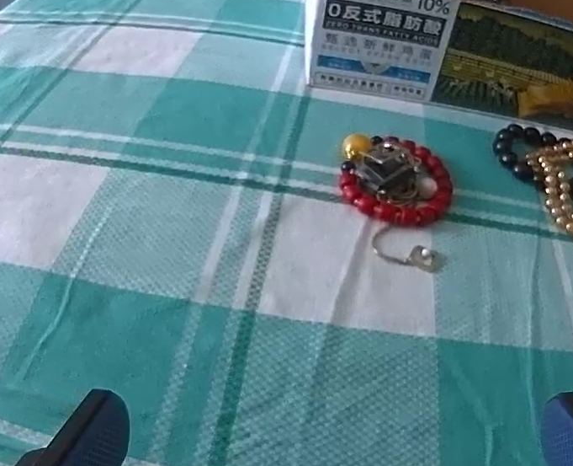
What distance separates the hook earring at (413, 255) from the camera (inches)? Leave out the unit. 9.5
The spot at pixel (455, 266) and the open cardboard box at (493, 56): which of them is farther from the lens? open cardboard box at (493, 56)
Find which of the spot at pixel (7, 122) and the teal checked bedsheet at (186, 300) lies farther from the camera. spot at pixel (7, 122)
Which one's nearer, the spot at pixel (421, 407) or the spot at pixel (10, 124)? spot at pixel (421, 407)
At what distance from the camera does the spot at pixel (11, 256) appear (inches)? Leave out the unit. 8.6
